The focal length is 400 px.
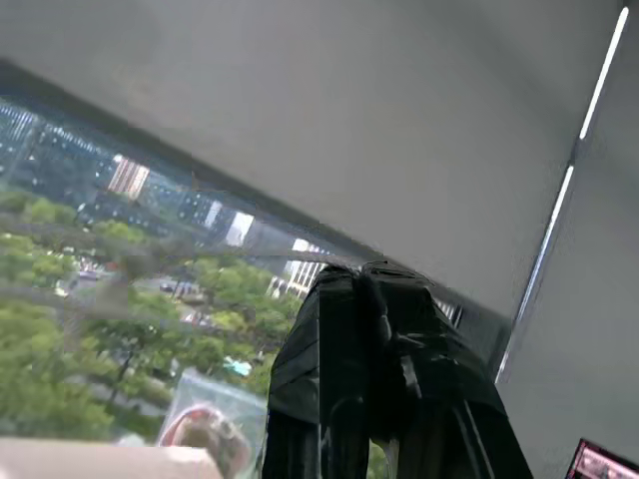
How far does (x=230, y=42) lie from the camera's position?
0.701 metres

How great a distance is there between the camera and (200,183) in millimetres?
724

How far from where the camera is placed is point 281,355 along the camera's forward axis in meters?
0.071

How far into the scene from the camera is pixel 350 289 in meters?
0.080

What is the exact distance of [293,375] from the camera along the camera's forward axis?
0.211ft

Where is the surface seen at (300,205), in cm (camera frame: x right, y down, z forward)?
(-2.6, -7.0, 79.3)

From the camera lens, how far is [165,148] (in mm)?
681

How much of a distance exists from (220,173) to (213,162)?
0.024m

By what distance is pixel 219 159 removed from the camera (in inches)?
28.22

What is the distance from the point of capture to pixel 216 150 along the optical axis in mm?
711

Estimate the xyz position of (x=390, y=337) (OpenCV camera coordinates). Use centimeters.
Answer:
(1.2, 1.6, 6.3)

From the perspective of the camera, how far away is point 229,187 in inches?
29.21

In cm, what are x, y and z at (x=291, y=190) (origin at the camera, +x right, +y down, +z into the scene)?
(-4.4, -9.8, 78.1)

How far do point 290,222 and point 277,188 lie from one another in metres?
0.077
